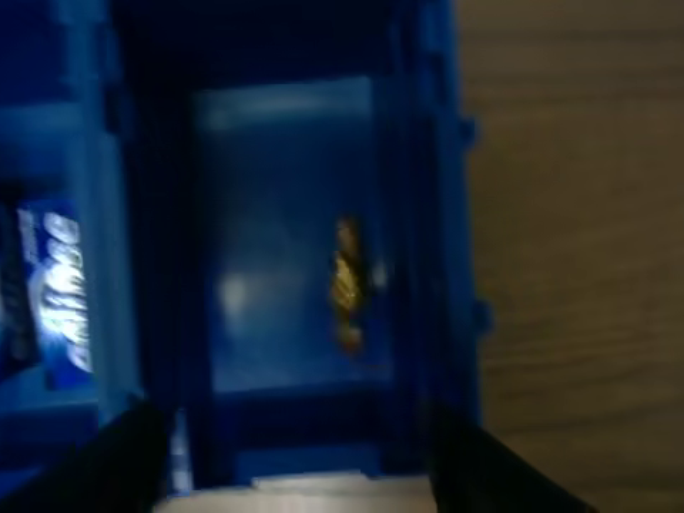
Give the depth of the point at (351, 324) relative to the camera. Estimated at 8.1 inches.
Give the depth of the point at (305, 214) relative to the camera. Estimated at 8.1 inches.
Give the depth of the tray seen at (426, 214) relative to the camera. Estimated at 5.6 inches.
Give the depth of the point at (453, 368) relative to the camera. Estimated at 5.1 inches.
